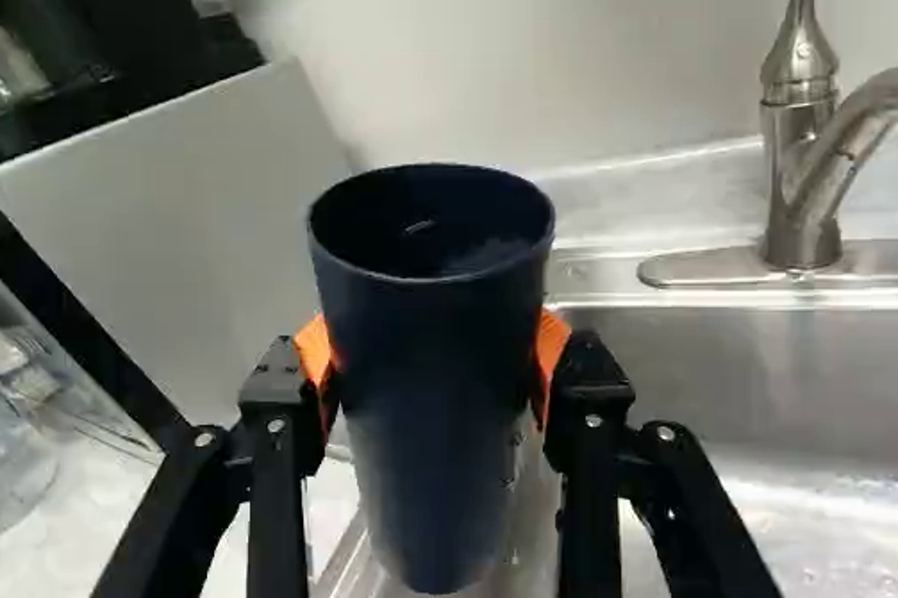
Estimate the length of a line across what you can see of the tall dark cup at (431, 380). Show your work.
Physical span ≈ 15.7 cm
Edges: (431, 165), (431, 591)
Apparent span = 591 − 165 = 426 px
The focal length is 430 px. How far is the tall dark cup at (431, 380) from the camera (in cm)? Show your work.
Distance from the camera = focal length × physical span ÷ apparent span = 430 × 15.7 ÷ 426 = 15.8 cm
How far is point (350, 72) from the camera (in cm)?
58.4
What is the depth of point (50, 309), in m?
0.310
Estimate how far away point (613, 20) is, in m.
0.427
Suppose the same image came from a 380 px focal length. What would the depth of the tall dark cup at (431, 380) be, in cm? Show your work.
Distance from the camera = focal length × physical span ÷ apparent span = 380 × 15.7 ÷ 426 = 14.0 cm
